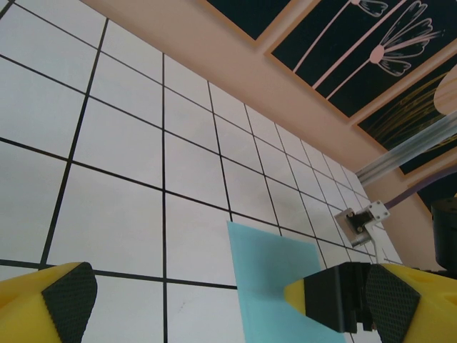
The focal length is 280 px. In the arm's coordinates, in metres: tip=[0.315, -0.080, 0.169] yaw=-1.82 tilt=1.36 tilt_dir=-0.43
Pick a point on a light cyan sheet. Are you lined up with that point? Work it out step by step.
Light cyan sheet: pixel (270, 261)
Going straight down, the gripper lands: below the image
Gap right in the image ≈ 0.202 m
Gap up in the image ≈ 0.152 m
Image right, in the arm's axes = (cos(yaw), sin(yaw)) = (cos(-1.82), sin(-1.82)) = (-0.247, -0.969)
Image up, in the arm's axes = (-sin(yaw), cos(yaw)) = (0.969, -0.247)
Move = gap right · image right + gap up · image up = 0.202 · (-0.247, -0.969) + 0.152 · (0.969, -0.247) = (0.097, -0.233) m
New position = tip + move = (0.315, -0.080) + (0.097, -0.233) = (0.412, -0.313) m
Distance to move = √(0.097² + (-0.233)²) = 0.252 m
Lined up (within 0.02 m)? 0.252 ≥ 0.02, so no
